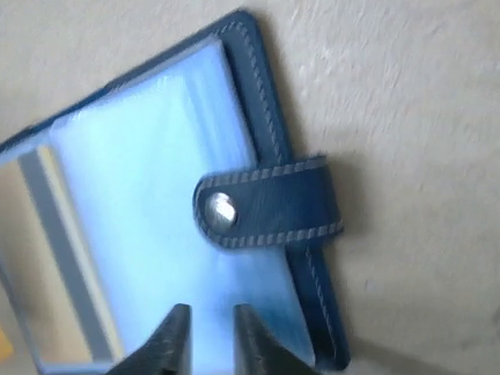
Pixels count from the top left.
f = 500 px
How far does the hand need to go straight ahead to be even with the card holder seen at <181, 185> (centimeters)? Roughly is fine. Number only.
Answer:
3
